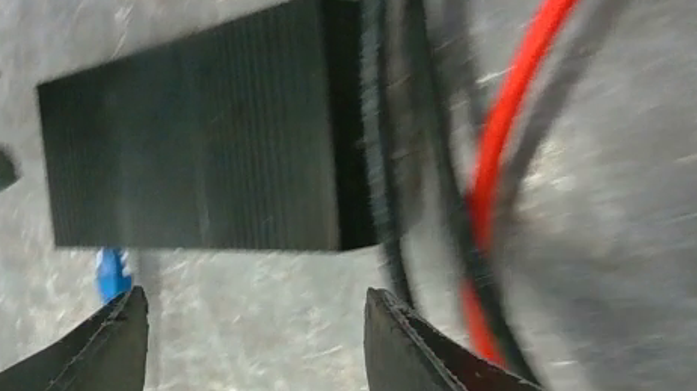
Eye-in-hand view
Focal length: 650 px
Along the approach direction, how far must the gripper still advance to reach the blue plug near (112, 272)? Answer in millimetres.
~64 mm.
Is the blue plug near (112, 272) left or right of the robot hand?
Left.
